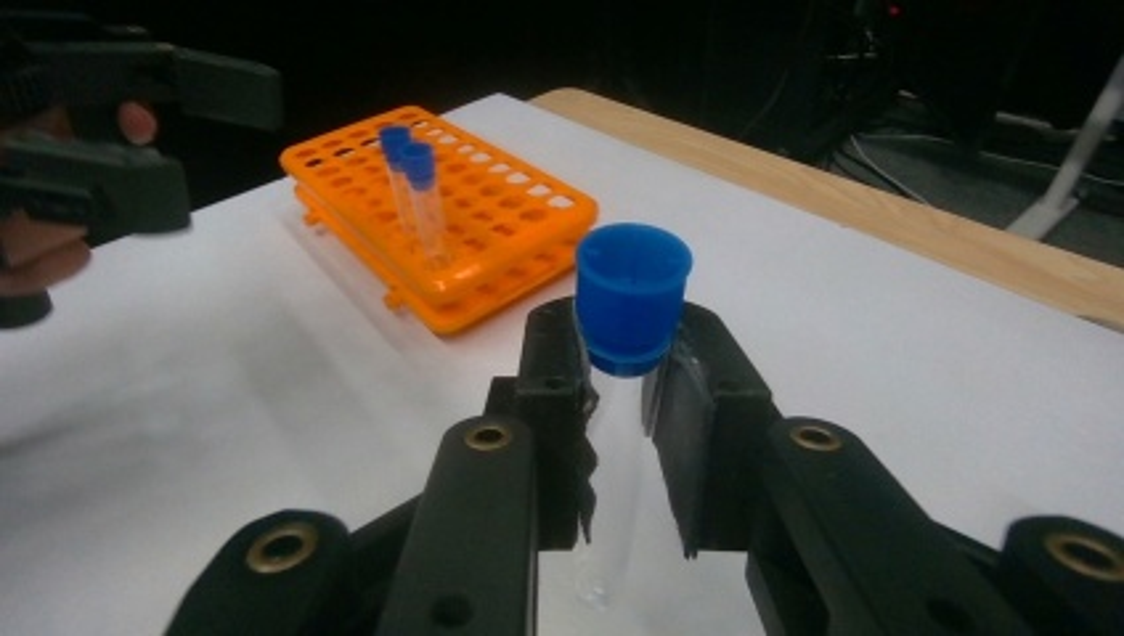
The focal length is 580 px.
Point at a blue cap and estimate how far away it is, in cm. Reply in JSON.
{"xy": [634, 258], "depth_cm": 7.1}
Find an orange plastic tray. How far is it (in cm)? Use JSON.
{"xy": [520, 218], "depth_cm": 34.7}
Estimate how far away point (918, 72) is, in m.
1.72
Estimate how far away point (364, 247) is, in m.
0.37
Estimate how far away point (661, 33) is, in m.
1.49
